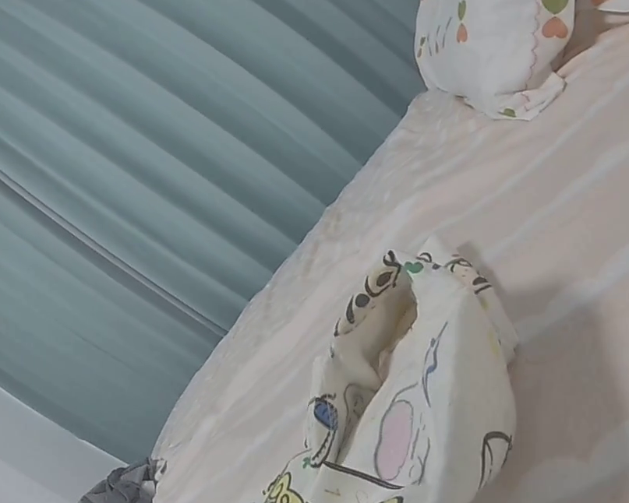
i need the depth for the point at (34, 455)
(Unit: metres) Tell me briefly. The camera sees the point at (34, 455) at a depth of 2.209 metres.
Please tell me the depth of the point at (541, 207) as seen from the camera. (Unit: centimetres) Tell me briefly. The distance between the lens and the point at (541, 207) is 21.7 centimetres.
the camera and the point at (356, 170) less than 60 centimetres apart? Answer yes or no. No
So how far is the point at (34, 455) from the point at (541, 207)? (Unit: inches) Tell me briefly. Going straight from the point at (34, 455) to the point at (541, 207) covers 122.9 inches.
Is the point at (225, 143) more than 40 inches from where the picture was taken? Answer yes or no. Yes
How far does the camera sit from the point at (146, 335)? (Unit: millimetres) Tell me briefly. The depth of the point at (146, 335) is 1930 millimetres.
